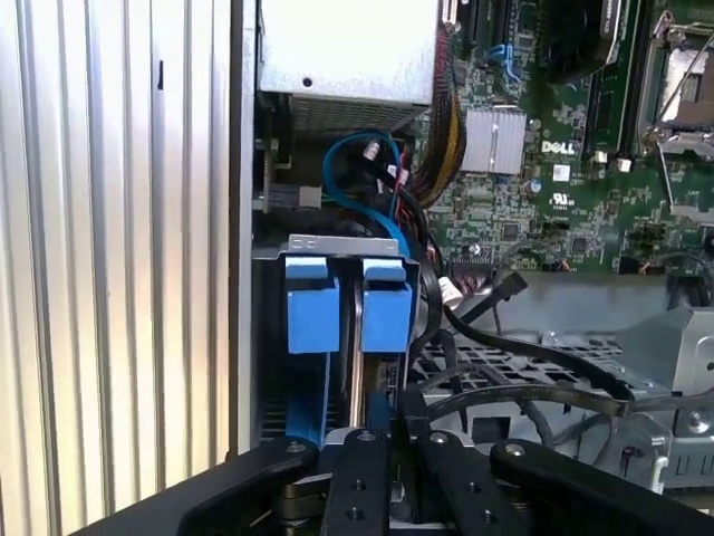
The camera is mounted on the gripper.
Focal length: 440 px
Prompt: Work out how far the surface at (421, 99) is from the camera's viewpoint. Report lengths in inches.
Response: I'd estimate 6.3 inches.

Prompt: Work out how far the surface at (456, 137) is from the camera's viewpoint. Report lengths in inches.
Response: I'd estimate 9.2 inches.

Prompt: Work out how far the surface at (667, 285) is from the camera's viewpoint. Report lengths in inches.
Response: I'd estimate 14.5 inches.

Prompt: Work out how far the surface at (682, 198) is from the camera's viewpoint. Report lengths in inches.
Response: I'd estimate 13.5 inches.

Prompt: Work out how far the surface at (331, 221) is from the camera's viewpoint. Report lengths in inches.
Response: I'd estimate 9.0 inches.

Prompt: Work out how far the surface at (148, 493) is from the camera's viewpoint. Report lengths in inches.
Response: I'd estimate 13.4 inches.

